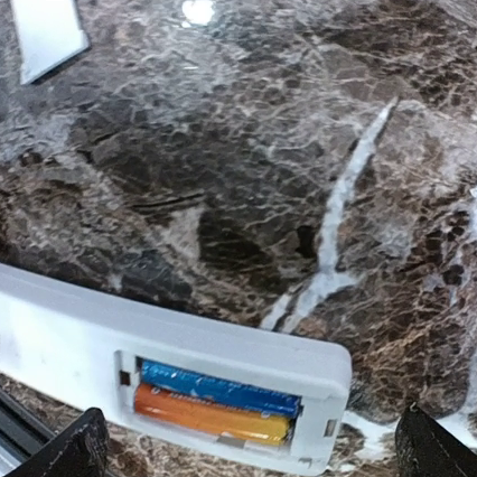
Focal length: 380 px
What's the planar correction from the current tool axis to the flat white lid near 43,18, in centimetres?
Left by 6.5 cm; up by 10.8 cm

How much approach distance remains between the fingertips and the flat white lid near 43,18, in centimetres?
5.2 cm

